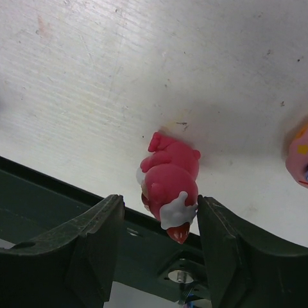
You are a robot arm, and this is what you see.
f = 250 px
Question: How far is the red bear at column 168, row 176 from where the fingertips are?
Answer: 1cm

